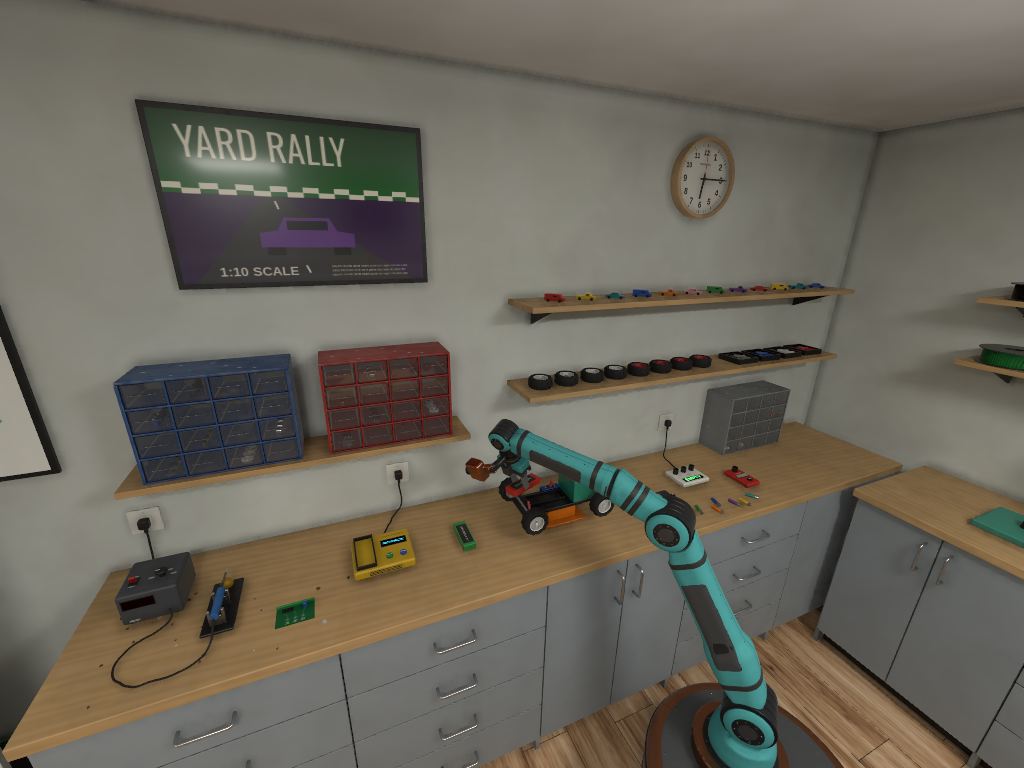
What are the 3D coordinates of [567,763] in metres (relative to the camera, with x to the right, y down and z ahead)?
(0.212, 1.451, 1.659)

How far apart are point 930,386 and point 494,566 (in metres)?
2.203

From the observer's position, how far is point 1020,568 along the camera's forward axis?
1447 millimetres

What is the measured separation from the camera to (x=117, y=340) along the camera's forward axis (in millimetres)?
1205

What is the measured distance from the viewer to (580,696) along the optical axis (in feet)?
5.495

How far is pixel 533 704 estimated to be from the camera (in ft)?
5.170

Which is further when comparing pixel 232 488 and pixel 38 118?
pixel 232 488

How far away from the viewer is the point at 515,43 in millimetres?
1181

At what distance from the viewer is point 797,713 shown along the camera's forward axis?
6.050 ft

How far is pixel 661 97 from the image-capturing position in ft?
5.293

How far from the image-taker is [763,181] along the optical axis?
1.925 m

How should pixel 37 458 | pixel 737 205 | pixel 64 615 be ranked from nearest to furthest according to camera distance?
1. pixel 37 458
2. pixel 64 615
3. pixel 737 205

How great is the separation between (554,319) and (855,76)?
1228mm

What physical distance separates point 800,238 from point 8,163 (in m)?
2.831

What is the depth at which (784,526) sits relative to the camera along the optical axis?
1878 millimetres

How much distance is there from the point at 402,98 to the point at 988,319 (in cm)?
247.7

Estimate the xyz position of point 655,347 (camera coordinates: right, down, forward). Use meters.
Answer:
(0.654, -0.166, 1.977)

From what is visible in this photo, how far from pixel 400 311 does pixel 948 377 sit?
95.90 inches

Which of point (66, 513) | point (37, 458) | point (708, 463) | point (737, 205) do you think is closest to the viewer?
point (37, 458)

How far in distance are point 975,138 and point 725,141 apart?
3.473 ft

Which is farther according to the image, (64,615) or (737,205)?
(737,205)

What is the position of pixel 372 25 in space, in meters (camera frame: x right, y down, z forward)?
(-0.350, -0.900, 1.089)

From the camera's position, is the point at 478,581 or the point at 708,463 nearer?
the point at 478,581
